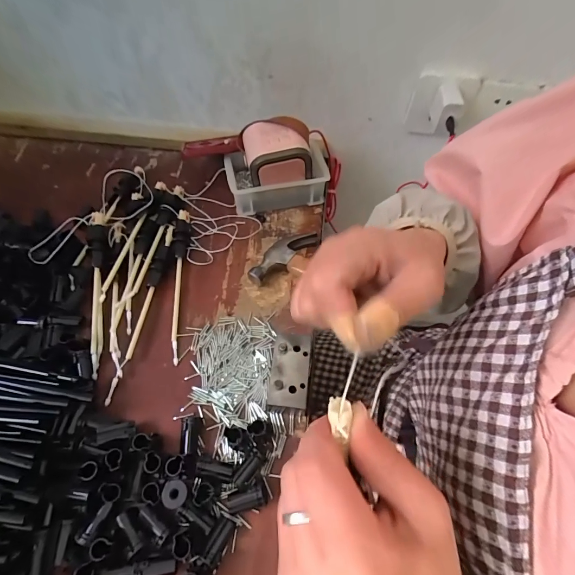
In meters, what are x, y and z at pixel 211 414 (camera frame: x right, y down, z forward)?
(-0.083, 0.139, 0.362)

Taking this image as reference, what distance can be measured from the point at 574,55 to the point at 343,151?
1.107 feet

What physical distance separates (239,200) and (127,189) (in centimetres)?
19.4

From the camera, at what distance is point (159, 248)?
17.94 inches

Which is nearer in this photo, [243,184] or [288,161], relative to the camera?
[288,161]

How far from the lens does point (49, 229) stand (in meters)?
0.477

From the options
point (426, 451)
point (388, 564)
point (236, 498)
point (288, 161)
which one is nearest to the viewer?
point (388, 564)

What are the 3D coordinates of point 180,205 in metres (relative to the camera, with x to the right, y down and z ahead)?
(-0.165, -0.127, 0.512)

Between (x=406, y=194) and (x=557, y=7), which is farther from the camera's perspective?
(x=557, y=7)

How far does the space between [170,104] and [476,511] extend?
0.696m

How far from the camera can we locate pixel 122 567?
0.286 meters

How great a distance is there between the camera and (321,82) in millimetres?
491

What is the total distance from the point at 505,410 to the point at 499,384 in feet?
0.048

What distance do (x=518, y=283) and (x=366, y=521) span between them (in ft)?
0.566

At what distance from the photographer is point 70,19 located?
0.481 meters

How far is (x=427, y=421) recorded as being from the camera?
9.85 inches

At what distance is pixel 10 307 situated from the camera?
410 millimetres

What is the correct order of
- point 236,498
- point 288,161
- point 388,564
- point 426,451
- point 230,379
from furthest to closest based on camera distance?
point 288,161 > point 230,379 > point 236,498 > point 426,451 > point 388,564

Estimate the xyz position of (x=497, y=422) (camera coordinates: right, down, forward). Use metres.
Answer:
(0.117, 0.075, 0.184)

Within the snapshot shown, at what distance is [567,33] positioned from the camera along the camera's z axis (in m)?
0.429

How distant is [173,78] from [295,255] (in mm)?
370

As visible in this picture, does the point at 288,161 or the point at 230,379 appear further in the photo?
the point at 288,161

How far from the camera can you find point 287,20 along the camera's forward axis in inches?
15.22
